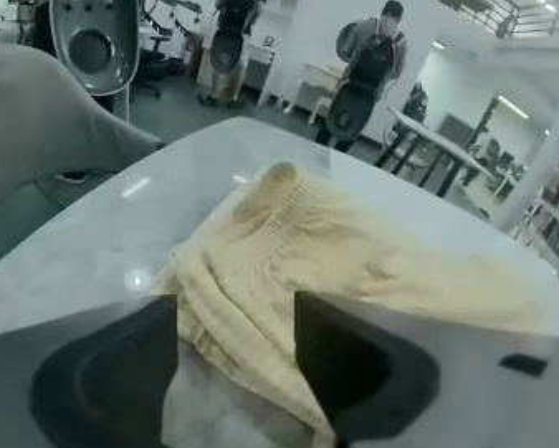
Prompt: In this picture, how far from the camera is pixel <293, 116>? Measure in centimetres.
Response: 321 cm

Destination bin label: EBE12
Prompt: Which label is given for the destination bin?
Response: EBE12

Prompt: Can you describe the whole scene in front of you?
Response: A crumpled pale yellow garment lies on a glossy light-coloured table, with two dark gripper fingers in the foreground. Behind the table is a workshop-like room with people standing about, one of them wearing a cap, along with other tables and white walls.

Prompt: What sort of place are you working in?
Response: An indoor workshop or office-like space

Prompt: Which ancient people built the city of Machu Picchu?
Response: Machu Picchu was built by the Inca in the fifteenth century.

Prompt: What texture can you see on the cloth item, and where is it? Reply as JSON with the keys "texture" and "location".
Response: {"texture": "ribbed or gathered", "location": "along the band near its open end"}

